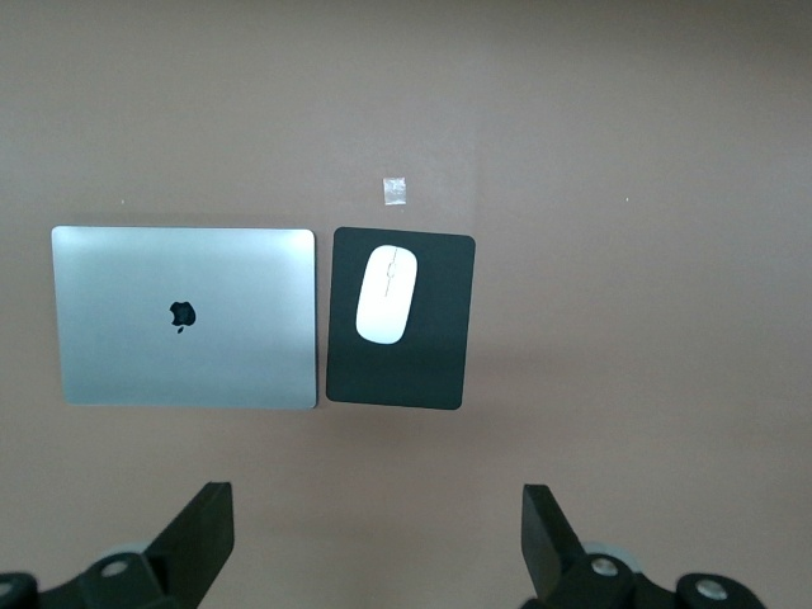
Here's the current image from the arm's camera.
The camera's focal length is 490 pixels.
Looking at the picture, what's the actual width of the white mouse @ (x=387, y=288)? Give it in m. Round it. 0.06 meters.
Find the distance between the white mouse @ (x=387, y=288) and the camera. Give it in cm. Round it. 57 centimeters.
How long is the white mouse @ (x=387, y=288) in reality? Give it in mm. 113 millimeters.
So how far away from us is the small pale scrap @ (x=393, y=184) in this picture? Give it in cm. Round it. 56 centimeters.
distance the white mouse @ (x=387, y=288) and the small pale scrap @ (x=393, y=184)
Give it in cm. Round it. 12 centimeters.
